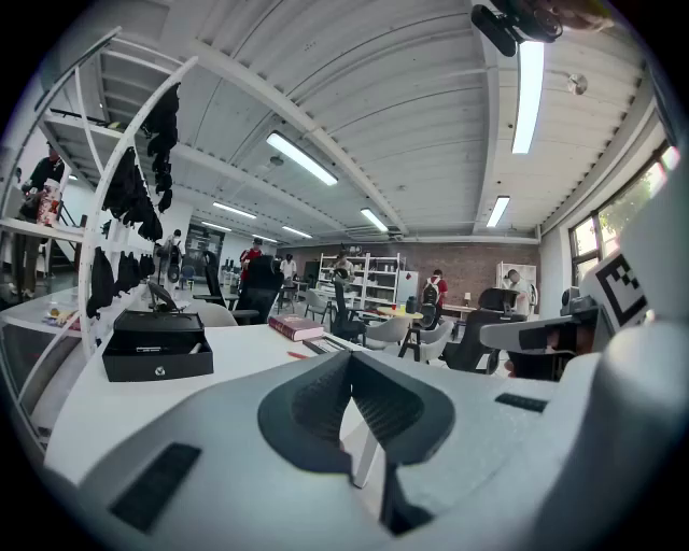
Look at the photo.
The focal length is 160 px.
> Where along the depth axis is the spot at column 245, row 243, counting from the camera? Reply in plain English.
That's 440 cm.
> Would you say the spot at column 205, row 229 lies more than 200 cm from where the camera is? Write 1 for yes and 0 for no.
1
> Range to the spot at column 222, row 211? Reply in plain English.
It's about 382 cm away.
